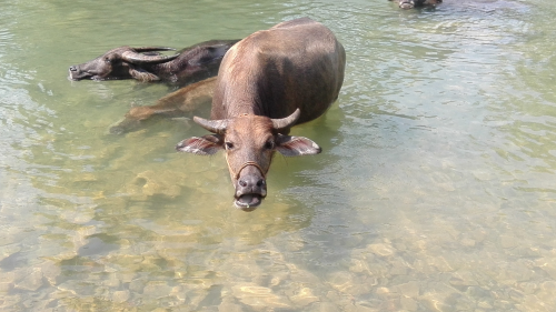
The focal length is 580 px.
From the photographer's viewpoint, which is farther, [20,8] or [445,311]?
[20,8]

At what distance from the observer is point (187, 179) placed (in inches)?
213

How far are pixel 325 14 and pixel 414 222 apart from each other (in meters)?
7.06

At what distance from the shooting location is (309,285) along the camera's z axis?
4032 millimetres

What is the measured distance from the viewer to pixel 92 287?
13.0ft

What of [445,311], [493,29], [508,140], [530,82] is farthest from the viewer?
[493,29]

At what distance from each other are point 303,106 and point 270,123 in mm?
1358

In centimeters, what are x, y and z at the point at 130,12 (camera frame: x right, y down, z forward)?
(-292, -284, 1135)

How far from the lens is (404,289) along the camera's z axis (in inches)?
158

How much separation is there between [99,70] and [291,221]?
14.2 feet

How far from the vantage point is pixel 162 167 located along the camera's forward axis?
18.5 ft

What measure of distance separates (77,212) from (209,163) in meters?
1.41

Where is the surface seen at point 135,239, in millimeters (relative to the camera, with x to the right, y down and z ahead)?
(-1112, 648, 4489)

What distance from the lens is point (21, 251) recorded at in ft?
14.1

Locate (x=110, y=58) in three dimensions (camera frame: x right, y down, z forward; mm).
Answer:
(-2305, -1347, 7890)

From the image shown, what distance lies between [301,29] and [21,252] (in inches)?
156

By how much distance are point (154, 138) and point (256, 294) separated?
2825mm

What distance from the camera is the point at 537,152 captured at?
19.2 feet

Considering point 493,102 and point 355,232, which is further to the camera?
point 493,102

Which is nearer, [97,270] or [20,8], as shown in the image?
[97,270]

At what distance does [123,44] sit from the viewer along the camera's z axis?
31.2ft

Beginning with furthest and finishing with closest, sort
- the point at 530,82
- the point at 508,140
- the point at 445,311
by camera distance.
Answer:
the point at 530,82 > the point at 508,140 > the point at 445,311

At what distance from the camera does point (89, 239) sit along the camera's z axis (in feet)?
14.7
